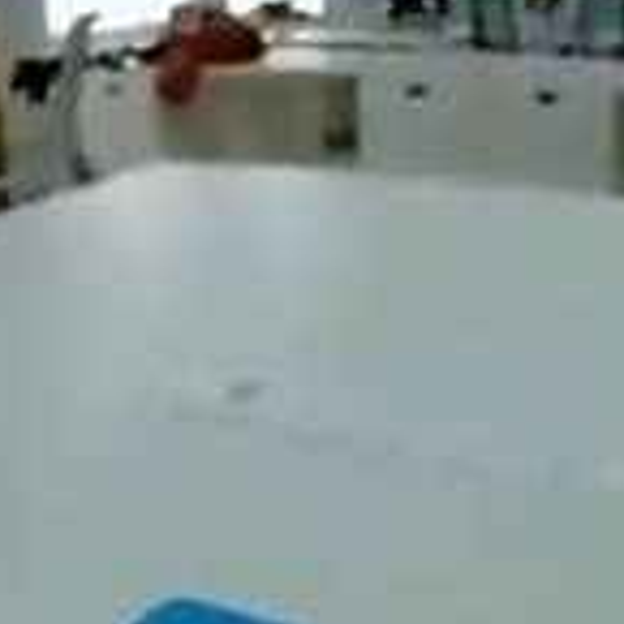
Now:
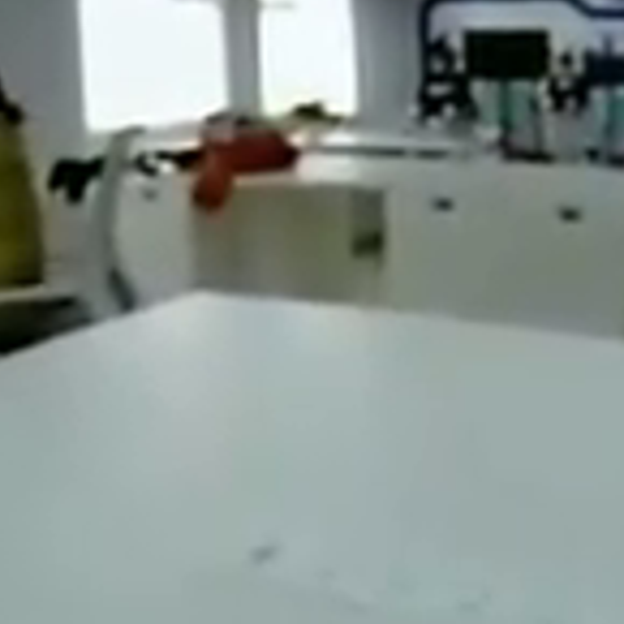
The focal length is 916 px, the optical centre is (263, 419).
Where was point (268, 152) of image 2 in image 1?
[236, 44]
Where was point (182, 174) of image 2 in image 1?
[147, 67]
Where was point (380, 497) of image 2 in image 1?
[372, 337]
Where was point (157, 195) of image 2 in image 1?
[121, 89]
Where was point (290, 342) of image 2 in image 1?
[264, 201]
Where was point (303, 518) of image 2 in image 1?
[287, 360]
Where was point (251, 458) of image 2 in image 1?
[227, 305]
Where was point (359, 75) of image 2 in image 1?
out of view
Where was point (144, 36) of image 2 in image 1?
out of view
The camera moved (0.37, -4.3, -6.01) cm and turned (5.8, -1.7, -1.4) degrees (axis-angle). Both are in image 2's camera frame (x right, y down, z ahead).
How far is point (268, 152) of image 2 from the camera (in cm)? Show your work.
Same point in image 1: (236, 44)
Lens distortion: too large to triangulate
Depth ~ 327.0 cm
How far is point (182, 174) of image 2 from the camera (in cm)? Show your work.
Same point in image 1: (147, 67)
Lens distortion: too large to triangulate
Depth ~ 317.8 cm
